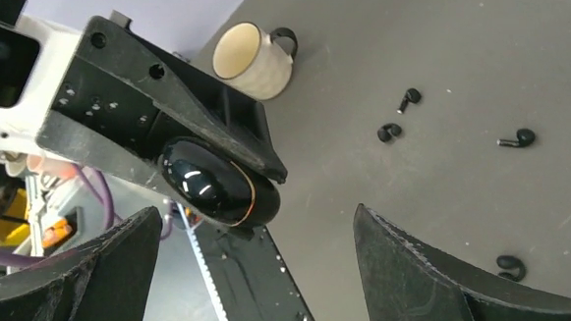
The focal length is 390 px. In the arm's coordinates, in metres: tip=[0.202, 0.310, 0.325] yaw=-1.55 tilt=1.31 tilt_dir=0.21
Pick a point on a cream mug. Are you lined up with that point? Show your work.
Cream mug: at (251, 64)
Spot straight below the gripper: (257, 215)
Gap right in the image ≈ -0.175 m
Gap up in the image ≈ 0.274 m
Image right, in the arm's axes = (cos(yaw), sin(yaw)) = (cos(-1.55), sin(-1.55)) = (0.021, -1.000)
Image up, in the arm's axes = (-sin(yaw), cos(yaw)) = (1.000, 0.021)
Move = gap right * image right + gap up * image up = -0.175 * (0.021, -1.000) + 0.274 * (1.000, 0.021) = (0.270, 0.181) m
Target = tip + move = (0.202, 0.310) + (0.270, 0.181) = (0.472, 0.491) m
Length of the move = sqrt(0.270^2 + 0.181^2) = 0.325 m
Lined up (within 0.02 m)? 0.325 >= 0.02, so no
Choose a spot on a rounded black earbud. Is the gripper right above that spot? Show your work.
Rounded black earbud: at (526, 135)
Spot straight below the gripper: (257, 215)
Gap right in the image ≈ 0.103 m
Gap up in the image ≈ 0.123 m
Image right, in the arm's axes = (cos(yaw), sin(yaw)) = (cos(-1.55), sin(-1.55)) = (0.021, -1.000)
Image up, in the arm's axes = (-sin(yaw), cos(yaw)) = (1.000, 0.021)
Move = gap right * image right + gap up * image up = 0.103 * (0.021, -1.000) + 0.123 * (1.000, 0.021) = (0.125, -0.100) m
Target = tip + move = (0.202, 0.310) + (0.125, -0.100) = (0.327, 0.210) m
Length of the move = sqrt(0.125^2 + (-0.100)^2) = 0.160 m
Lined up (within 0.02 m)? 0.160 >= 0.02, so no
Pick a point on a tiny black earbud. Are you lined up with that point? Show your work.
Tiny black earbud: at (412, 95)
Spot straight below the gripper: (257, 215)
Gap right in the image ≈ 0.005 m
Gap up in the image ≈ 0.201 m
Image right, in the arm's axes = (cos(yaw), sin(yaw)) = (cos(-1.55), sin(-1.55)) = (0.021, -1.000)
Image up, in the arm's axes = (-sin(yaw), cos(yaw)) = (1.000, 0.021)
Move = gap right * image right + gap up * image up = 0.005 * (0.021, -1.000) + 0.201 * (1.000, 0.021) = (0.201, -0.001) m
Target = tip + move = (0.202, 0.310) + (0.201, -0.001) = (0.403, 0.309) m
Length of the move = sqrt(0.201^2 + (-0.001)^2) = 0.201 m
Lined up (within 0.02 m)? 0.201 >= 0.02, so no
